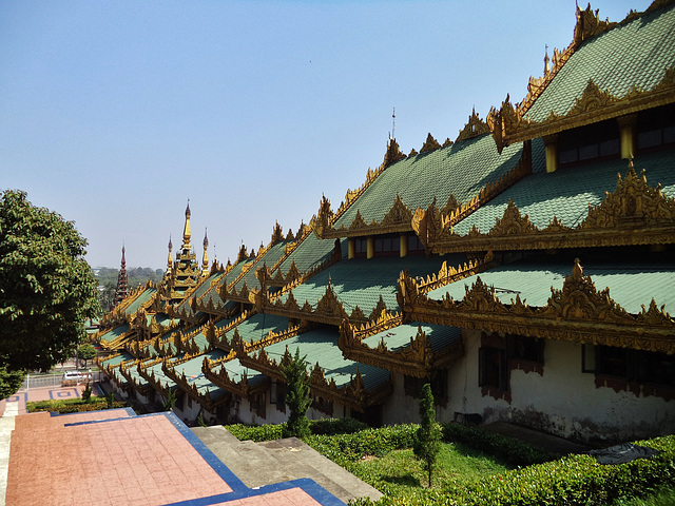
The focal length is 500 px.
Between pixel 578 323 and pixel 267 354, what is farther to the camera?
pixel 267 354

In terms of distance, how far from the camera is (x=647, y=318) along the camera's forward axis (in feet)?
25.8

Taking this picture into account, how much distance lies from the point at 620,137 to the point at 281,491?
12160mm

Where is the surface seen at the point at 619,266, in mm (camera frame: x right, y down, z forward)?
(6044, 282, 10742)

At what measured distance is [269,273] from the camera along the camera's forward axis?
2606cm

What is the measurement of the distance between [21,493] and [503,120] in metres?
15.2

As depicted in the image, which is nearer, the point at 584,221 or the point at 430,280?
the point at 584,221

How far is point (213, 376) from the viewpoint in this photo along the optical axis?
2058cm

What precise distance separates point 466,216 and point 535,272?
347 centimetres

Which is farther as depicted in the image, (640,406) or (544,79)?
(544,79)

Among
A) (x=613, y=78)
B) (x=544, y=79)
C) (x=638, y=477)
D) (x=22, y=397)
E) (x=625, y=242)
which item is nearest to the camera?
(x=638, y=477)

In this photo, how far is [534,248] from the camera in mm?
11805

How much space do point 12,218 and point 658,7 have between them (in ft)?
68.8

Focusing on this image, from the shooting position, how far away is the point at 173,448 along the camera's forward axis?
9953mm

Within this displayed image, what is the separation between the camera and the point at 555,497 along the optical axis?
632 centimetres

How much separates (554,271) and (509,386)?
9.28 ft

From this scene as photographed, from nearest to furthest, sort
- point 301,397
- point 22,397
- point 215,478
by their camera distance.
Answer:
point 215,478 < point 301,397 < point 22,397

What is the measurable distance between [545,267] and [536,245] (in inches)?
30.7

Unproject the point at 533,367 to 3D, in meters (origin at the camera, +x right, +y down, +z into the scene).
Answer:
(4.22, 2.47, 10.82)

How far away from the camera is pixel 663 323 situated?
7668 mm

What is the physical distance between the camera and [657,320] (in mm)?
7738

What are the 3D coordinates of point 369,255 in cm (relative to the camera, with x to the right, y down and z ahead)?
(137, 11, 2139)

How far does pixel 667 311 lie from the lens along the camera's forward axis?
25.9ft
